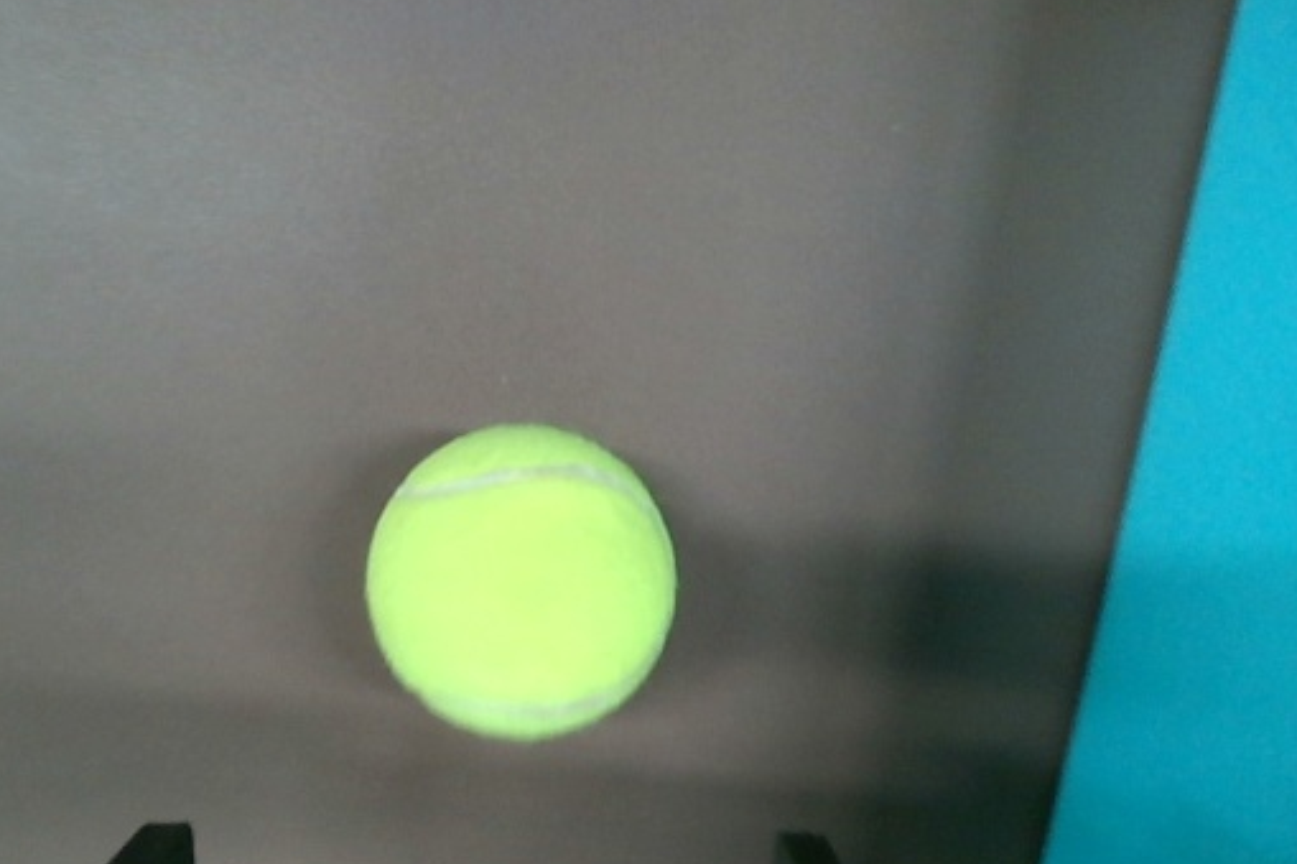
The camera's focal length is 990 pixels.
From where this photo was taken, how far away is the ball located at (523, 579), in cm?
Depth: 19.9 cm.
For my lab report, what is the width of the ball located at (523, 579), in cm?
Maybe 6.6 cm.
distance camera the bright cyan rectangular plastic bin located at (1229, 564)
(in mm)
Around 205 mm.
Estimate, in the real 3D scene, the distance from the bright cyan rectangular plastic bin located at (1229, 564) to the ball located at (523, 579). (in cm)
14.8 cm
